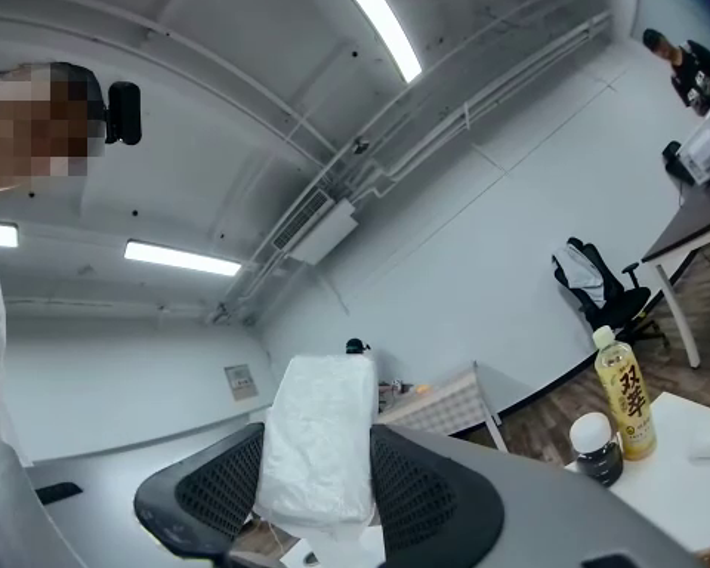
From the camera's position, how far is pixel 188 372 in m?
2.191

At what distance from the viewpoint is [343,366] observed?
0.112m

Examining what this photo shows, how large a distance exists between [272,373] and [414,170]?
357.6 cm

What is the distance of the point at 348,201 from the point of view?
238.2cm

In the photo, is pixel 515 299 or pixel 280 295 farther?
pixel 280 295

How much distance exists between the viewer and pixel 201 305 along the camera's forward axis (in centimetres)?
264.6

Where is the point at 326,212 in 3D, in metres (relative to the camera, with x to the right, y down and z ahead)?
(-0.297, -0.783, 2.393)

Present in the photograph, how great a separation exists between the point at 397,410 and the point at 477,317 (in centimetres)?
121.7

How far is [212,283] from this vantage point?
274.1cm

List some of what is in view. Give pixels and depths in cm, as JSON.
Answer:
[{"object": "white tissue pack", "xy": [323, 410], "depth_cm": 9.4}]

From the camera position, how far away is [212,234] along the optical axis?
2322mm

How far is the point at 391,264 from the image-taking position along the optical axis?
2.665 meters

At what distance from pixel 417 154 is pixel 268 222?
1914mm

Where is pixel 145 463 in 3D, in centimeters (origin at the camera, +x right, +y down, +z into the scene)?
(-203.2, 175.1, 117.0)

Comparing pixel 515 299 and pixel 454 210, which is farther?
pixel 454 210

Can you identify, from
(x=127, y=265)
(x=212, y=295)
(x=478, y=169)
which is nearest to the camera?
(x=127, y=265)

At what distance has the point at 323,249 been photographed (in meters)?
2.826

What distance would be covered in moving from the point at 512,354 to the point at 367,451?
2.482 meters
